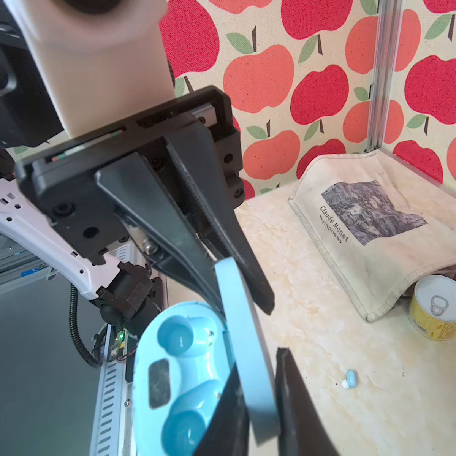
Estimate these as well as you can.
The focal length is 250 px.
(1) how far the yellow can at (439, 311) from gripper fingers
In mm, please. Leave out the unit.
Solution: 399
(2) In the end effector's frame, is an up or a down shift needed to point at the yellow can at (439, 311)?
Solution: down
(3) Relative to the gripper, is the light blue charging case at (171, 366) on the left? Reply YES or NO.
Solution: YES
